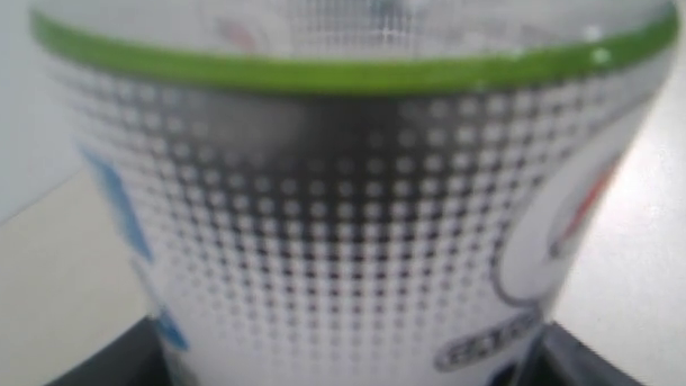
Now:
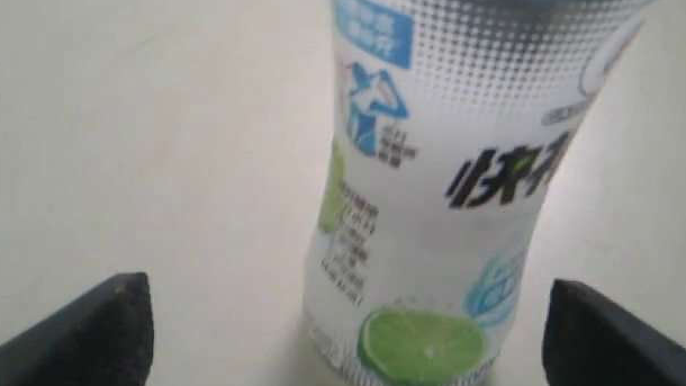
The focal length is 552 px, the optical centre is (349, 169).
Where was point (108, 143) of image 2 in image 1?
hidden
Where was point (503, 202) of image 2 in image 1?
out of view
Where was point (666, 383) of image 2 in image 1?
on the gripper
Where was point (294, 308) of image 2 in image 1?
out of view
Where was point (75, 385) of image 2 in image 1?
on the gripper
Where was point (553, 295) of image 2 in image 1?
on the gripper
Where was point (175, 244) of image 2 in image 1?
out of view
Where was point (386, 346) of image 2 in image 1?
out of view
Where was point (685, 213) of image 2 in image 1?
out of view
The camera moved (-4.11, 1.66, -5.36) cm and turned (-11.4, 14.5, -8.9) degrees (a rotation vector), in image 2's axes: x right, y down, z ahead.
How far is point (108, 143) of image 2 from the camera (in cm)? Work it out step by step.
In image 1: hidden, so can't triangulate
Depth by eye ≈ 27.1 cm
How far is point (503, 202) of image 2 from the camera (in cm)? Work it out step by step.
In image 1: out of view, so can't triangulate
Depth by eye ≈ 12.3 cm
